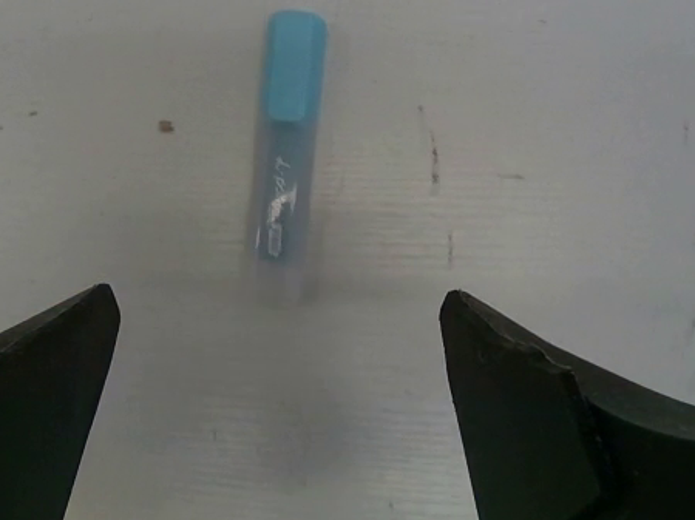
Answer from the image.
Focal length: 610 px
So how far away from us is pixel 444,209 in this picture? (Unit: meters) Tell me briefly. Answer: Pixel 444,209 is at a depth of 0.253m.
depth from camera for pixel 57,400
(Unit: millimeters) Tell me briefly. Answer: Seen from the camera, pixel 57,400 lies at a depth of 113mm.
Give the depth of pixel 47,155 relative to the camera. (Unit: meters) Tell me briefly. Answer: From the lens, pixel 47,155 is about 0.240m away.
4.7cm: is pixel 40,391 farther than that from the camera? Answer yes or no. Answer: yes
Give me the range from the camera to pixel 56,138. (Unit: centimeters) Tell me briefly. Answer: Looking through the camera, pixel 56,138 is about 24.0cm away.
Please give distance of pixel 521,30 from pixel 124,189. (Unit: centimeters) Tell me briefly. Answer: As the crow flies, pixel 521,30 to pixel 124,189 is 17.7cm.
